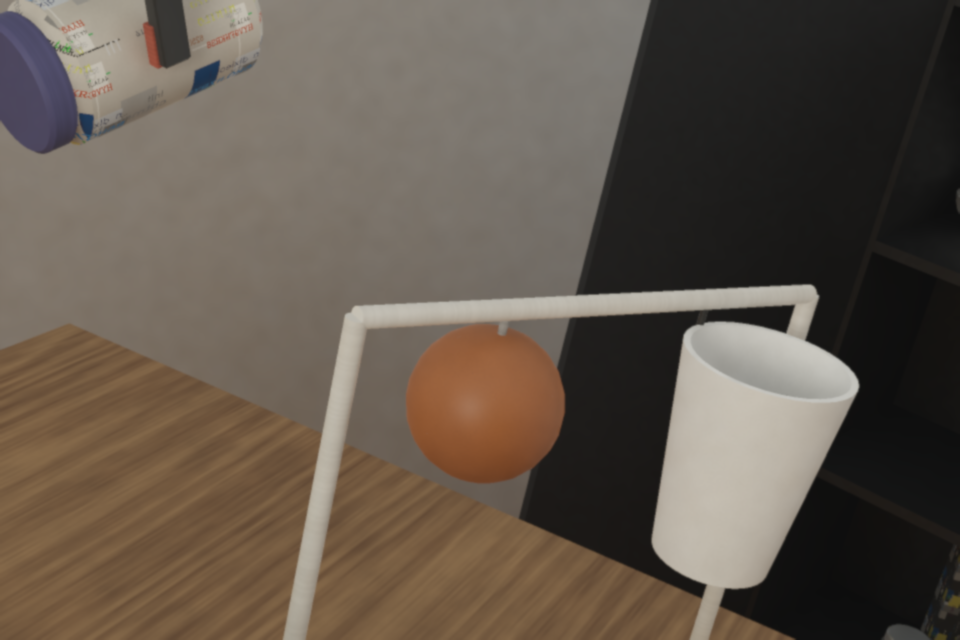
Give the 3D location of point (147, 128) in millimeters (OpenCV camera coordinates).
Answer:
(-573, -330, 2546)

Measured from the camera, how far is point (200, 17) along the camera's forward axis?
2.265 ft

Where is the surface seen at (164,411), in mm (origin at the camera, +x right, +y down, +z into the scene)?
(-245, 71, 1145)

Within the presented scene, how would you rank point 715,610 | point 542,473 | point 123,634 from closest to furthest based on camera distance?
point 715,610 → point 123,634 → point 542,473

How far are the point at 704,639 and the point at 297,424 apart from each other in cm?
49.0

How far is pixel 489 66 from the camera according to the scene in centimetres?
257.8

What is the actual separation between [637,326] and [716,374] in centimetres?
114.9

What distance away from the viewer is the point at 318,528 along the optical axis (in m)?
0.588

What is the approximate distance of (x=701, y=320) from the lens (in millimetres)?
662

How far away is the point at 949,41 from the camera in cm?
178.9

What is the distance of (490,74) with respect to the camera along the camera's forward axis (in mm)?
2584

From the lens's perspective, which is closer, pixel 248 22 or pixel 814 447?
pixel 814 447

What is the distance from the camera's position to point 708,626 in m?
0.763

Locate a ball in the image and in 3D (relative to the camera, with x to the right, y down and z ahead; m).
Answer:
(485, 403), at (0.002, 0.033, 0.582)

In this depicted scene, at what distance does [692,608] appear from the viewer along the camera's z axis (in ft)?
3.422

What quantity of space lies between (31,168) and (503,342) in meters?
2.122

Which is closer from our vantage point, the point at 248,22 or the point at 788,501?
the point at 788,501

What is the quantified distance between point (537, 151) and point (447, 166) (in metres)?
0.164

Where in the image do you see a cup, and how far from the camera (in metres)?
(743, 448), 0.620 metres
